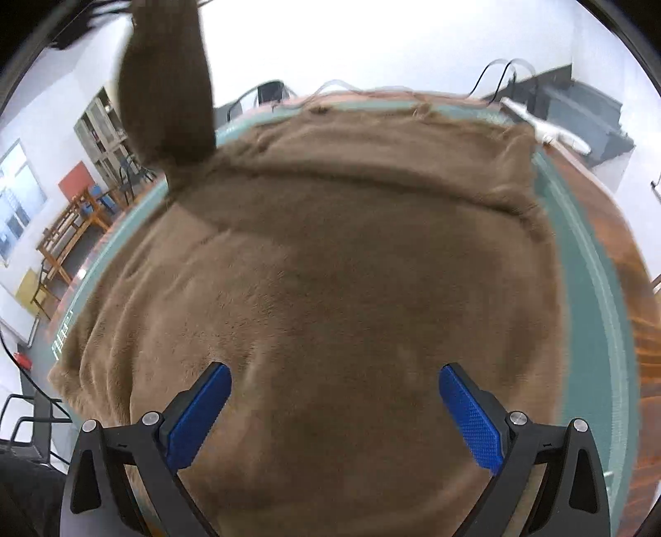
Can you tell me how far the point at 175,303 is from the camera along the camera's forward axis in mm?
189

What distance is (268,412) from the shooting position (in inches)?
5.04

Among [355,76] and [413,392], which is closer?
[413,392]

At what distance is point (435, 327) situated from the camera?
0.144 meters

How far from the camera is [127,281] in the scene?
0.741 feet

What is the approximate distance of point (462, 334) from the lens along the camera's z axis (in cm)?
13.8

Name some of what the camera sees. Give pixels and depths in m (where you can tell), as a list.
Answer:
- brown fleece sweater (339, 264): 0.183 m
- green table mat (578, 255)

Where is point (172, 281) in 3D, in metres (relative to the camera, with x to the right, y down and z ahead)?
(-0.156, -0.009, 0.207)

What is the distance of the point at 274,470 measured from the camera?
10.8 centimetres

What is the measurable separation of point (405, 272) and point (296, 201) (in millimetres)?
135

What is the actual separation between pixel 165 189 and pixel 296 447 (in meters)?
0.514

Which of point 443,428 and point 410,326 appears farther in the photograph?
point 410,326

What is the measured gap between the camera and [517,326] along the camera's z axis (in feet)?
0.433

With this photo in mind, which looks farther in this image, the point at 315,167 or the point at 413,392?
the point at 315,167

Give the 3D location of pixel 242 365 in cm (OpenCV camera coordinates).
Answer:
(-5.9, 4.7, 14.8)

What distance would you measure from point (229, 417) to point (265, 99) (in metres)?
2.407

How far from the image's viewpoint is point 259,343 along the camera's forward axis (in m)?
0.156

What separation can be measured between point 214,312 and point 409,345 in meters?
0.140
